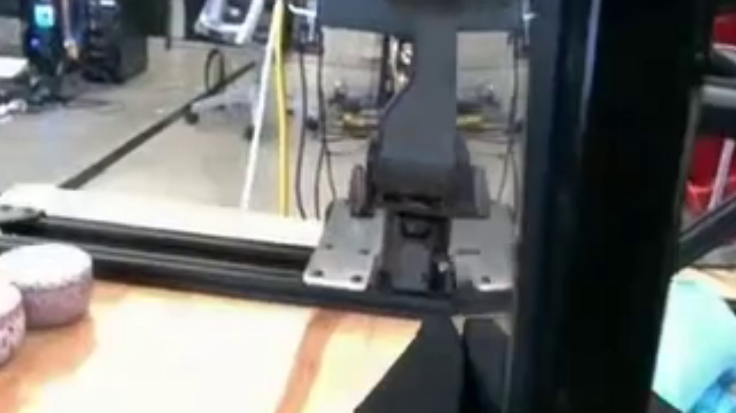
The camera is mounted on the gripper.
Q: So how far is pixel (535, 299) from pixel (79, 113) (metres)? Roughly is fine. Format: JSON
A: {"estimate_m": 4.22}
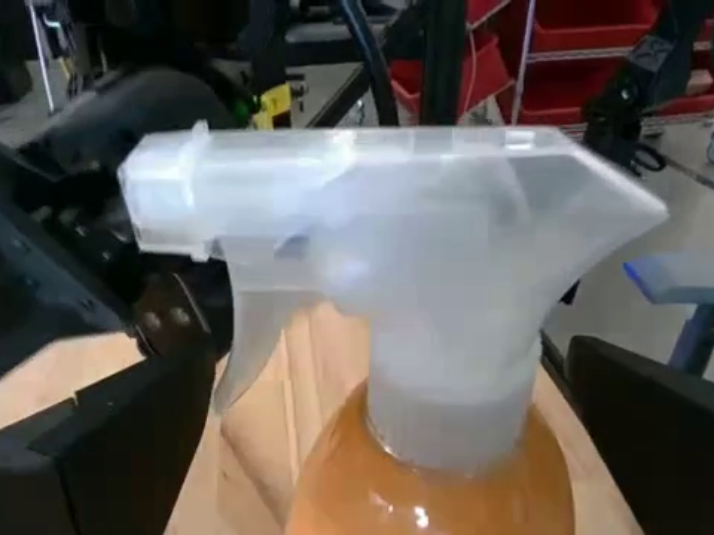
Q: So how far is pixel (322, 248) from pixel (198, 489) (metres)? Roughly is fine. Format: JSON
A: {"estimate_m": 0.29}
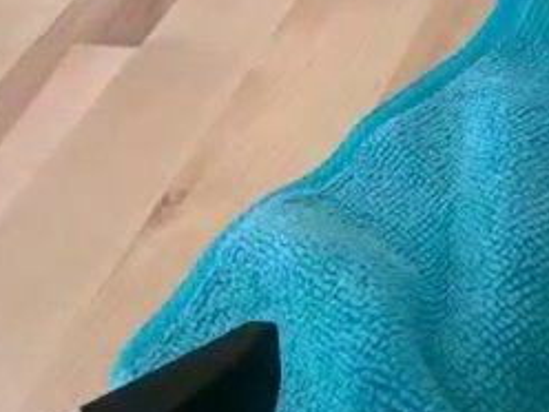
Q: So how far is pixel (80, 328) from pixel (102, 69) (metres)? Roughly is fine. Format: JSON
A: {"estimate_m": 0.10}
